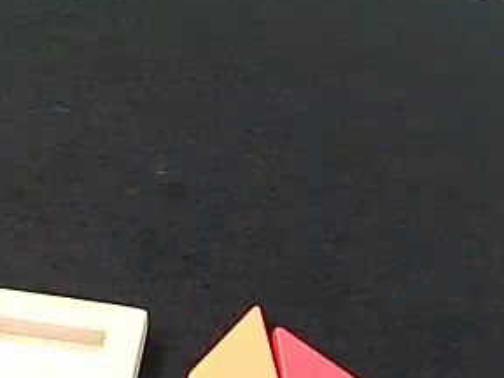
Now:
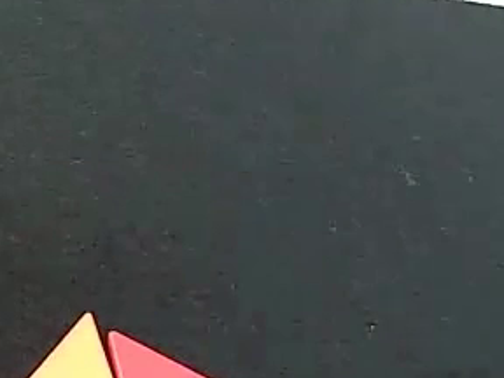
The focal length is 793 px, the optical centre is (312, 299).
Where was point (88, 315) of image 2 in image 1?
[256, 308]
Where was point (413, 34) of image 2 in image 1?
out of view
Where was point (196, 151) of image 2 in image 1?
[363, 157]
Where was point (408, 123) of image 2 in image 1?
out of view
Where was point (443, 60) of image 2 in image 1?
out of view
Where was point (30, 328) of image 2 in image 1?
[201, 313]
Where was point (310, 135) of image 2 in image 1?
[475, 153]
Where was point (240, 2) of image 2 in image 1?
[413, 12]
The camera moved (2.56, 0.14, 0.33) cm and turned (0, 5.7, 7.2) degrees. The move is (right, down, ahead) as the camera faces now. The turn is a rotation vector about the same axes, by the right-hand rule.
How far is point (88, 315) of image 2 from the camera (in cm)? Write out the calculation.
Same point in image 1: (256, 308)
Lens distortion: small
With the camera's turn undone = (256, 308) rotated by (0, -5.7, -7.2) degrees = (178, 320)
Shift in x = 178 - 88 = 90 px
Pixels from centre = 178 - 312 = -134 px
Depth = (focal length * move right - pixels from centre * move ahead) / shift = (793 * 2.56 - (-134) * 0.33) / 90 = (2030.08 - (-44.22)) / 90 = 2074.3 / 90 = 23.0 cm
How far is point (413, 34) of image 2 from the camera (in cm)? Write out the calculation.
Same point in image 1: out of view, so can't triangulate
Estimated depth ≈ 37.3 cm
